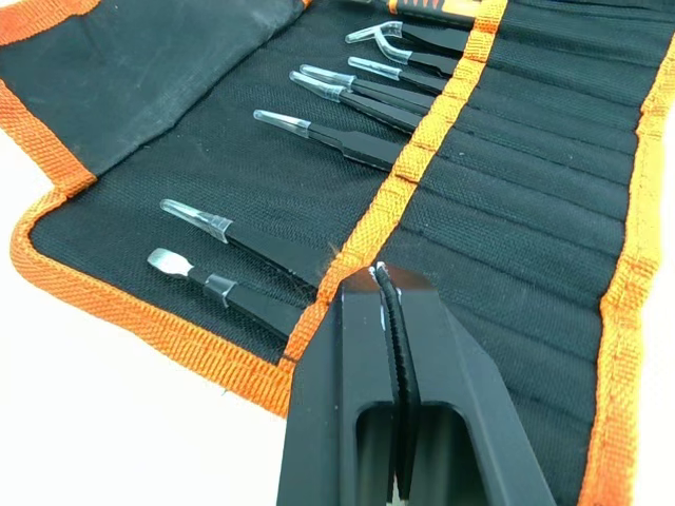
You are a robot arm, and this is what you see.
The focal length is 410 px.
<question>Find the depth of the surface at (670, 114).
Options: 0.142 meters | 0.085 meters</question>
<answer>0.142 meters</answer>
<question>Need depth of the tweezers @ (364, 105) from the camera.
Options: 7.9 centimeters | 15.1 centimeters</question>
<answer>15.1 centimeters</answer>
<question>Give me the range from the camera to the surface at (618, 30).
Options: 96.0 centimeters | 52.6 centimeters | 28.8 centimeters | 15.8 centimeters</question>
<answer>15.8 centimeters</answer>
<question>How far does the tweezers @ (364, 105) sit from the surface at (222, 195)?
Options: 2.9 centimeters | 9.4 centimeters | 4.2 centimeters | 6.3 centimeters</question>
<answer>6.3 centimeters</answer>
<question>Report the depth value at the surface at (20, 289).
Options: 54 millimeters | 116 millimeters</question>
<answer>116 millimeters</answer>
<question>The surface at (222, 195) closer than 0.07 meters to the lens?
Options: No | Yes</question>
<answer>No</answer>
